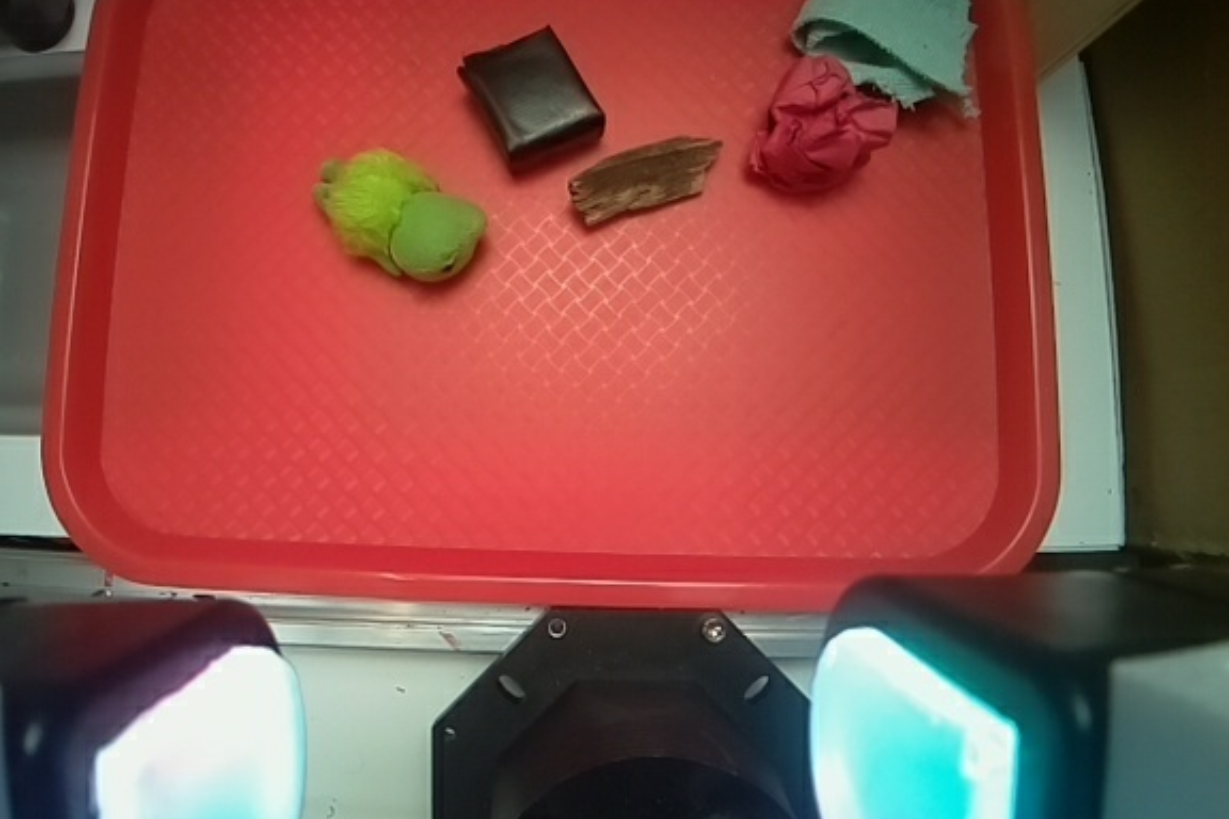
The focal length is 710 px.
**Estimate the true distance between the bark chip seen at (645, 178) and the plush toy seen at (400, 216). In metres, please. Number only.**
0.102

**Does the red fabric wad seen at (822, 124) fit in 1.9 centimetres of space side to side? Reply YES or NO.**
NO

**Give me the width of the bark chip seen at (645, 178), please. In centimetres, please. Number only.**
2.5

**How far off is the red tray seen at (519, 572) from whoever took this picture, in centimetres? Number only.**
27.3

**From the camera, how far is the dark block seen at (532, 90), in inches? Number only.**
11.1

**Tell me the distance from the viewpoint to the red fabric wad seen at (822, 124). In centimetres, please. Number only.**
27.0

